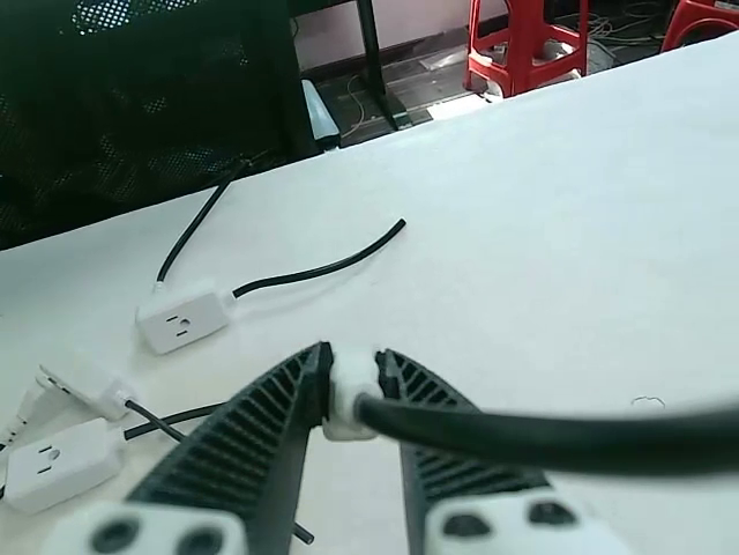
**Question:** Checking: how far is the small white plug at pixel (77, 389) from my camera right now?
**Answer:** 27.7 centimetres.

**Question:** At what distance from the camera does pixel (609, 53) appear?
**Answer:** 172.2 centimetres, roughly.

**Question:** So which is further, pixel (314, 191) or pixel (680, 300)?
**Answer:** Pixel (314, 191), I'd say.

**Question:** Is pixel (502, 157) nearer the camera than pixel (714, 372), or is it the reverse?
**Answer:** Pixel (714, 372) is in front.

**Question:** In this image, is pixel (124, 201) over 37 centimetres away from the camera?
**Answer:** Yes.

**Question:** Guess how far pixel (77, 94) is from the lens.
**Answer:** Maybe 51.4 centimetres.

